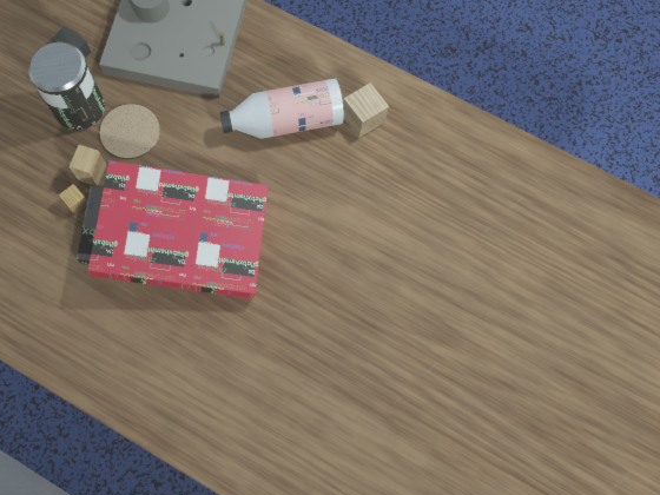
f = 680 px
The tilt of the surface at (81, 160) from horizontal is 0 deg.
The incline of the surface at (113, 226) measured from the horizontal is 8 deg.
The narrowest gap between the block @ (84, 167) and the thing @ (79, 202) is 15 millimeters.
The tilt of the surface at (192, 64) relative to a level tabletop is 0 deg.
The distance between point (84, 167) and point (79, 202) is 47 millimeters.
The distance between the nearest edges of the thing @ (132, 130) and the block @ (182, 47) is 40 millimeters.
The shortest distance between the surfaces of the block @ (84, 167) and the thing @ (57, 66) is 45 millimeters.
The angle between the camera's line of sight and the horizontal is 71 deg.
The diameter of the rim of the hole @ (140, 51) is 30 millimeters.
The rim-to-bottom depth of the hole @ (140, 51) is 5 millimeters.
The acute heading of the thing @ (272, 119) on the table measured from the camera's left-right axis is 13 deg.
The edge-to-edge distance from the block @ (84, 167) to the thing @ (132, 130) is 17 millimeters.
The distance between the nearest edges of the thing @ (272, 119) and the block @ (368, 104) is 6 millimeters.
